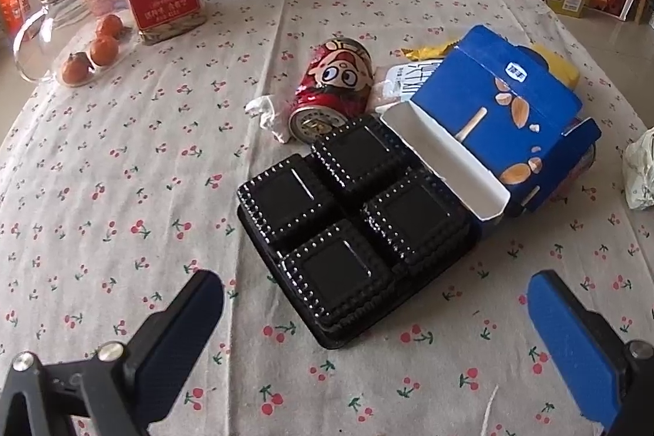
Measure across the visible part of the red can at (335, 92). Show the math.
Real size ≈ 5.3 cm
Opposite edges: (300, 82), (366, 102)
Size in the image = √((366 − 300)² + (102 − 82)²) = 69 px
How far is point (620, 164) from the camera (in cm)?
28.3
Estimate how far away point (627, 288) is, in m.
0.210
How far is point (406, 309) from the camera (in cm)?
20.6
